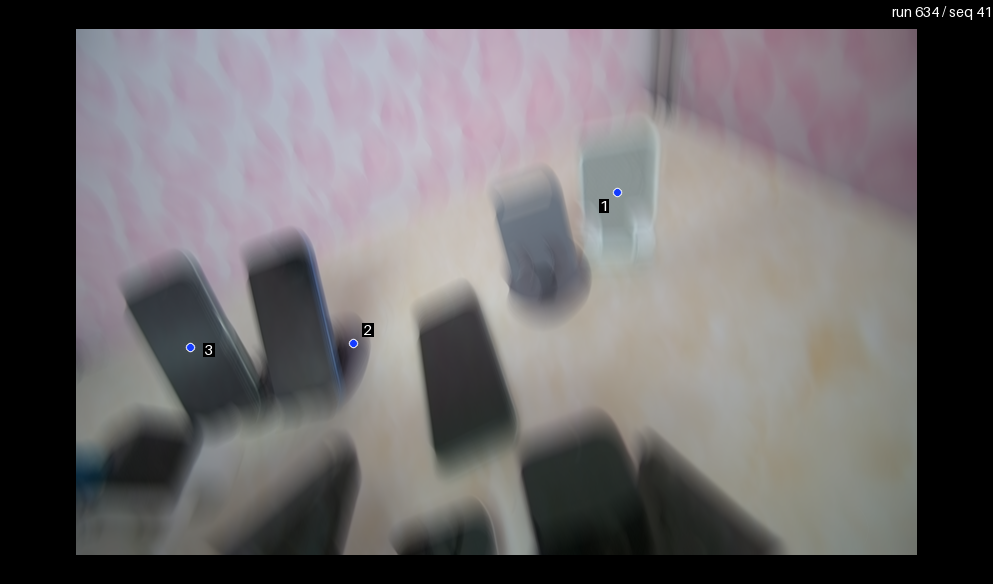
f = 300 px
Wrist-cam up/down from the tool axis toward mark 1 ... up
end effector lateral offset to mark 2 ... left by 16.1 centimetres
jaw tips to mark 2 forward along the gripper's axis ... 22.4 centimetres
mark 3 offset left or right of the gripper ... left by 28.9 centimetres
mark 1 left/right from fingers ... right by 11.8 centimetres
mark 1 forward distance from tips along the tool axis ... 21.9 centimetres
